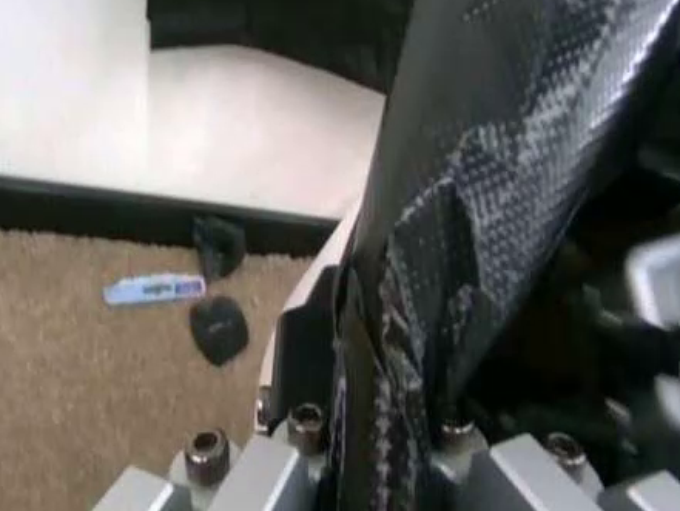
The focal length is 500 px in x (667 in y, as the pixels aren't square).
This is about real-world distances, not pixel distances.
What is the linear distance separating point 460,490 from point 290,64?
0.441m

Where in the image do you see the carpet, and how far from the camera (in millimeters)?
(16, 386), 421 millimeters

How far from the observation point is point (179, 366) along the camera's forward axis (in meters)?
0.502

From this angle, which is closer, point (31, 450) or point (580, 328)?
point (580, 328)

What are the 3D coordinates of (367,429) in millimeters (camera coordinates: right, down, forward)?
(5, 23, 87)

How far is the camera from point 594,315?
16.3 cm

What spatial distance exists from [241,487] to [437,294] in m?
0.042

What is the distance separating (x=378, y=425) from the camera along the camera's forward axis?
0.284 ft

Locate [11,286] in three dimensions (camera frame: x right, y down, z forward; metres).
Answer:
(-0.322, 0.022, 0.467)

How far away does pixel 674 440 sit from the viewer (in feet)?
0.485

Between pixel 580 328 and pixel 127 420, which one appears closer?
pixel 580 328

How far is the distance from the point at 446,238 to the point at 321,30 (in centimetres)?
38.8

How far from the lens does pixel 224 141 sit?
524 mm

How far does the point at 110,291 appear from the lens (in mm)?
510

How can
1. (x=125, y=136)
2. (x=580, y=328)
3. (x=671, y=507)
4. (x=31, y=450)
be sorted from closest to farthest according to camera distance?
(x=671, y=507) < (x=580, y=328) < (x=31, y=450) < (x=125, y=136)

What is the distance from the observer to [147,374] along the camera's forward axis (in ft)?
1.581

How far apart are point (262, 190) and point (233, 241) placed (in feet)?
0.183

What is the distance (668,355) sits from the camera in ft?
0.489
